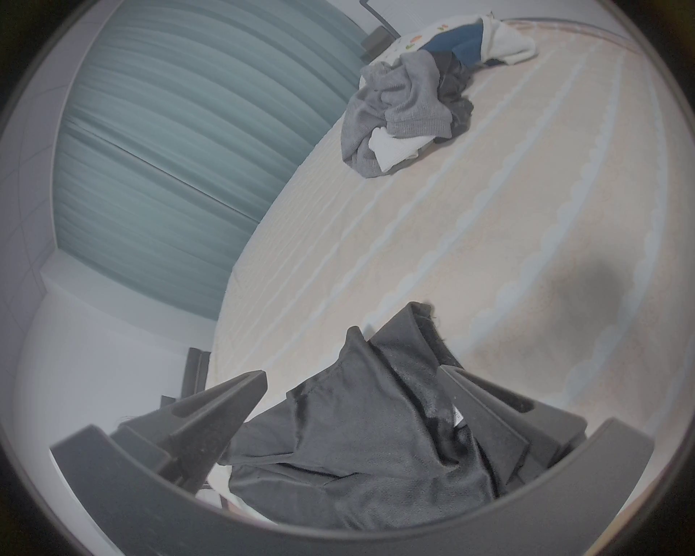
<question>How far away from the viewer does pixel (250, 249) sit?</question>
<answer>The distance from the camera to pixel (250, 249) is 1.042 metres.</answer>
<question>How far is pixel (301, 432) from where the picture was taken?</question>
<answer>The camera sees pixel (301, 432) at a depth of 0.184 metres.</answer>
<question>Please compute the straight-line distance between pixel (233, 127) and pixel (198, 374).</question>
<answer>The direct distance between pixel (233, 127) and pixel (198, 374) works out to 2.408 metres.</answer>
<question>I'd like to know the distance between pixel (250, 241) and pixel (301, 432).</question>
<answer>A string stretched from pixel (250, 241) to pixel (301, 432) would measure 1.272 metres.</answer>
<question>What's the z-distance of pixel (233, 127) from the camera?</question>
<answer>In camera coordinates, pixel (233, 127) has a depth of 0.975 metres.</answer>
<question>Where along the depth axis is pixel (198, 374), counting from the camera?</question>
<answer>The depth of pixel (198, 374) is 1.634 metres.</answer>
